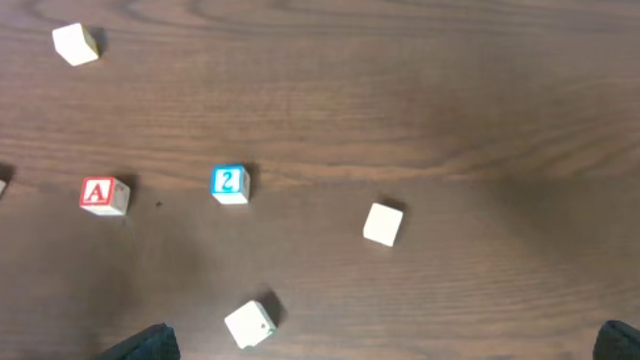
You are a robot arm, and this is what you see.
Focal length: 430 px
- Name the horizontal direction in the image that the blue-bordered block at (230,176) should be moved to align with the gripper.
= right
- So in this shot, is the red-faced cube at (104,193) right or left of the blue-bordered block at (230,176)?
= left
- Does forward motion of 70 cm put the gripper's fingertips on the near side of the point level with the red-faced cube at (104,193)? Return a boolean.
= false
